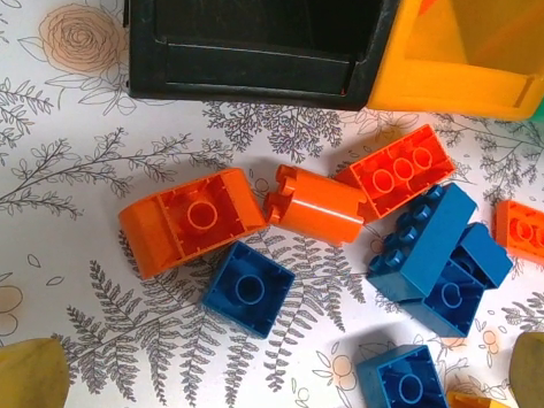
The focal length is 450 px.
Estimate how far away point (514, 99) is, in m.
0.269
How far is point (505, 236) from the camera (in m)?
0.268
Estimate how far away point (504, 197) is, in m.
0.296
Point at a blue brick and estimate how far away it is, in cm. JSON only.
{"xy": [399, 382], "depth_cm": 20.7}
